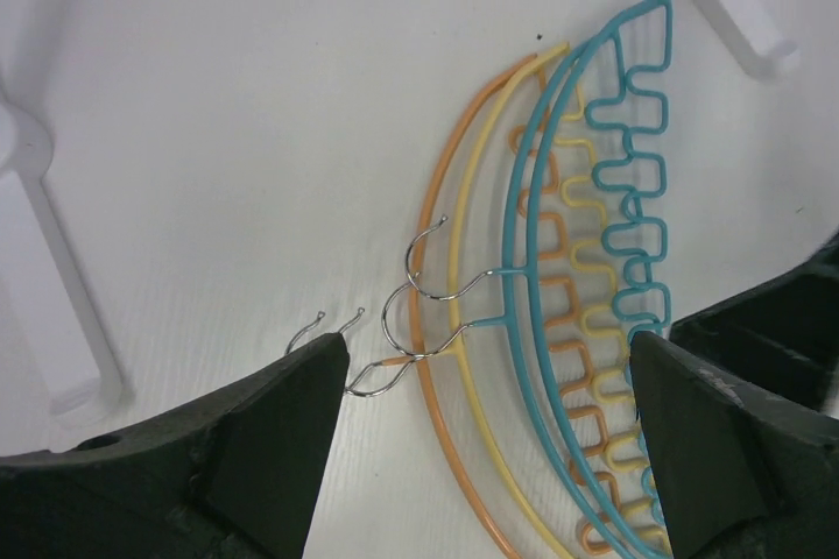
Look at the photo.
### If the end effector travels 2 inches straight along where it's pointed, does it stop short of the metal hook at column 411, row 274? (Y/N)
Y

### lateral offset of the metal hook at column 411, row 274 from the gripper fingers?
Left 0.052 meters

